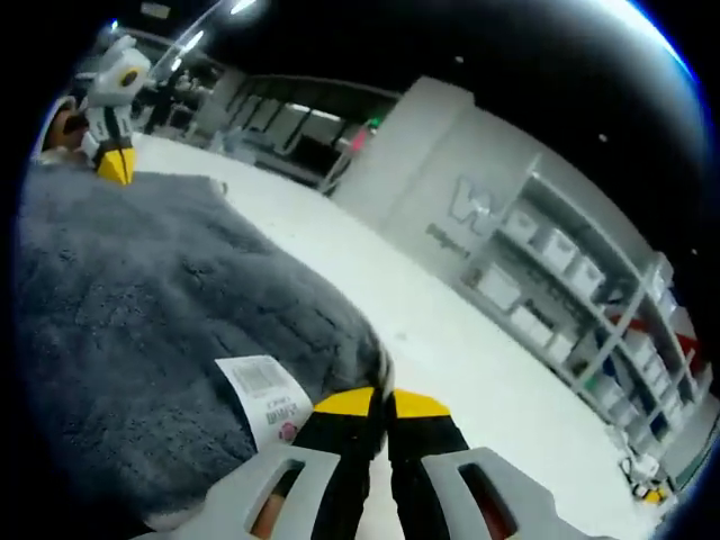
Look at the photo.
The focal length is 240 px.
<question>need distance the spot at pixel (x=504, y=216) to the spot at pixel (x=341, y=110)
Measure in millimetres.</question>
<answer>3061 millimetres</answer>
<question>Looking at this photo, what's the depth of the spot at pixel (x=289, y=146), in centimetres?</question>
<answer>350.5 centimetres</answer>
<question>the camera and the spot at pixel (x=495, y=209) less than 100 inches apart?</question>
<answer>yep</answer>
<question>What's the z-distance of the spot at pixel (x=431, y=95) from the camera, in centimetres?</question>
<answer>217.3 centimetres</answer>
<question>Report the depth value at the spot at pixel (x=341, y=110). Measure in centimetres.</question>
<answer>312.0 centimetres</answer>
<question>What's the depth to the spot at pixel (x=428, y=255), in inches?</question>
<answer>95.2 inches</answer>
